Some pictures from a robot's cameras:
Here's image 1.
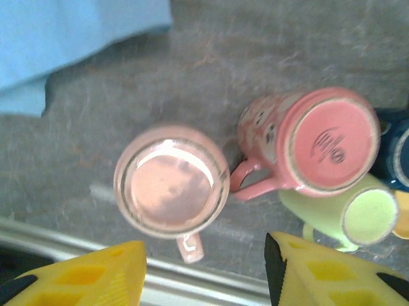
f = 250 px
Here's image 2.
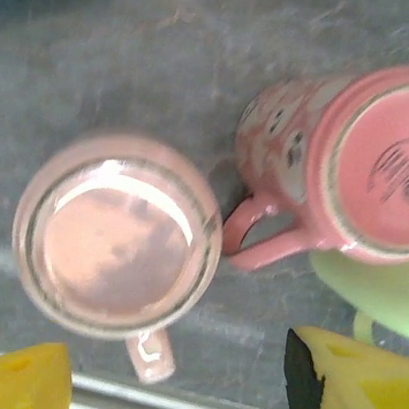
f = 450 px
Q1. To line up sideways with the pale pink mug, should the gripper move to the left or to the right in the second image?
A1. Right

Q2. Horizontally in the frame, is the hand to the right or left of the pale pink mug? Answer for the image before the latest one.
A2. Left

